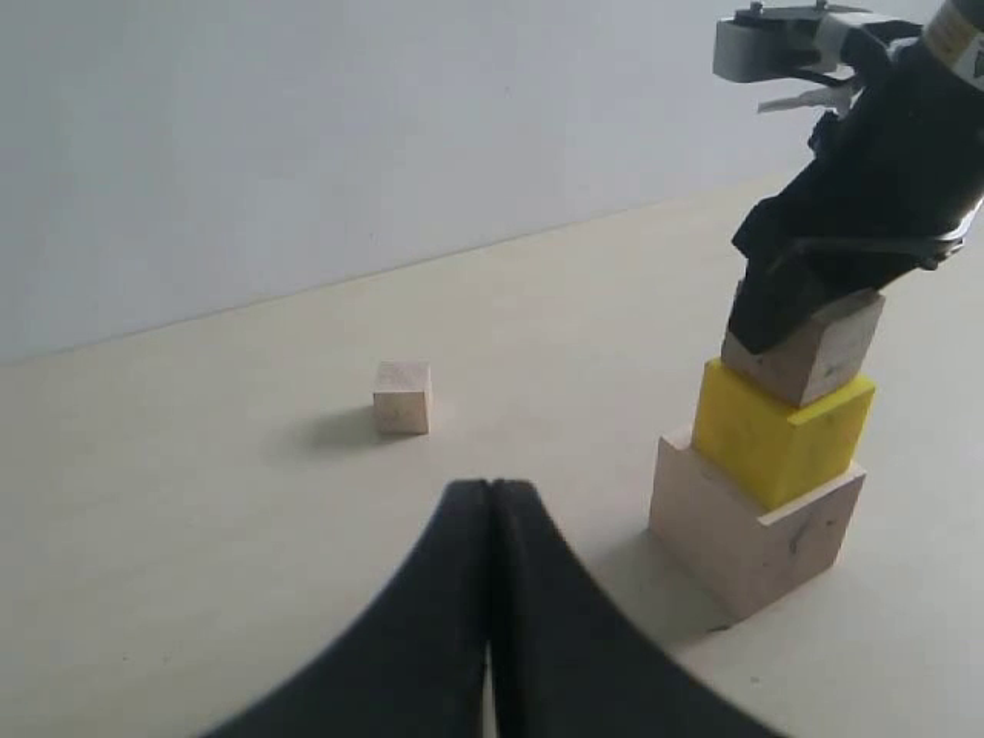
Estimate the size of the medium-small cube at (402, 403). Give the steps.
Actual size ≈ 5.3 cm
Edges: (402, 362), (402, 432)
Size in the image = 432 - 362 = 70 px
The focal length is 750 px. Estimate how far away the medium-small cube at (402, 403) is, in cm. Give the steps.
Depth = focal length · actual size / size in the image = 750 · 5.3 / 70 = 56.8 cm
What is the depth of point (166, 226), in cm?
65.6
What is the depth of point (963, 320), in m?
0.677
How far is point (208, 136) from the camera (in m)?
0.633
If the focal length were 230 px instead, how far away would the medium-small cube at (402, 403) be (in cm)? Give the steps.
Depth = focal length · actual size / size in the image = 230 · 5.3 / 70 = 17.4 cm
